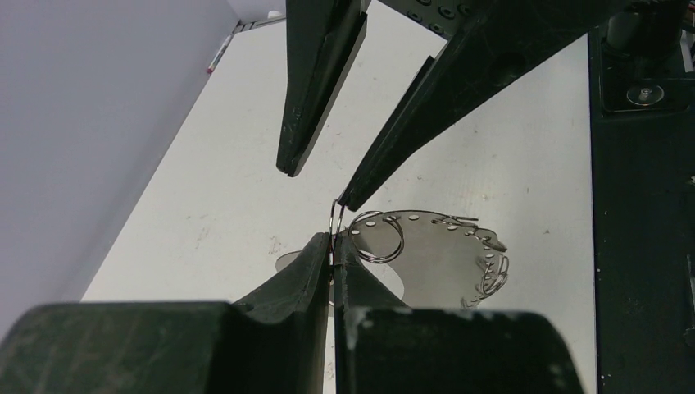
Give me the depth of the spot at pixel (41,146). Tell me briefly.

The spot at pixel (41,146) has a depth from the camera of 55.5 cm.

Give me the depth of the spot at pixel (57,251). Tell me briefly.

The spot at pixel (57,251) has a depth from the camera of 58.6 cm.

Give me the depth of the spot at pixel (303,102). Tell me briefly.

The spot at pixel (303,102) has a depth from the camera of 11.3 cm.

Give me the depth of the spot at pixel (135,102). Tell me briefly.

The spot at pixel (135,102) has a depth from the camera of 69.0 cm.

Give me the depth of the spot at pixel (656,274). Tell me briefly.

The spot at pixel (656,274) has a depth from the camera of 28.9 cm.

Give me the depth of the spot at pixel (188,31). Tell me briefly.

The spot at pixel (188,31) has a depth from the camera of 78.7 cm.

